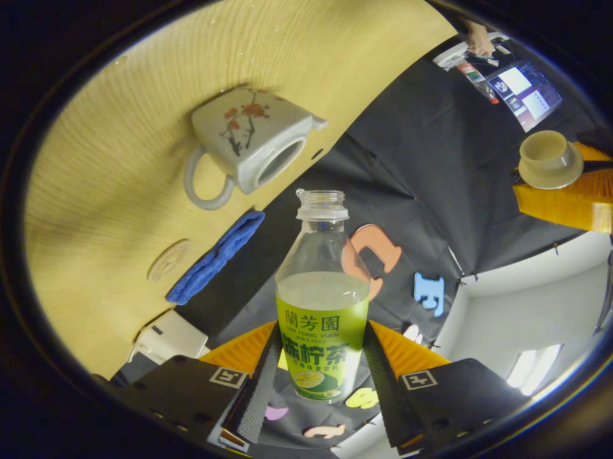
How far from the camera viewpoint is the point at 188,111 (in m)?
0.114

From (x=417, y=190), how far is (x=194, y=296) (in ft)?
3.956

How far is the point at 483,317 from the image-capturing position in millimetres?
1520

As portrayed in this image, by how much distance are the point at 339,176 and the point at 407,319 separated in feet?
3.132

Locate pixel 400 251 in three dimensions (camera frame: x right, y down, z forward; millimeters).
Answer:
(497, 132, 998)

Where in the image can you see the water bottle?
[322,299]

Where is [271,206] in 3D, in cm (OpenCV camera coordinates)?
(-13.4, -9.6, 75.8)

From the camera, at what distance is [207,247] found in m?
0.420

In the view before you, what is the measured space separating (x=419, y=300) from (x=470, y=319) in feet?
5.502

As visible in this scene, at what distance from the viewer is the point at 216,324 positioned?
1.960 feet

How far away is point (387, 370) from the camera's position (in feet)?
0.236

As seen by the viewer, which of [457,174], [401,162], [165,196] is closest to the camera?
[165,196]

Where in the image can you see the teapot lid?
[546,159]

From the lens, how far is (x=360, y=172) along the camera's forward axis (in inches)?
38.34

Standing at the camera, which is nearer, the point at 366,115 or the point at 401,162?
the point at 366,115

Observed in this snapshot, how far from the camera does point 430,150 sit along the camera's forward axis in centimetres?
72.6

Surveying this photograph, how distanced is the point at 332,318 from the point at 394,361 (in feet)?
0.148

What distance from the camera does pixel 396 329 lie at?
904mm

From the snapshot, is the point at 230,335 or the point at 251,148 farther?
the point at 230,335
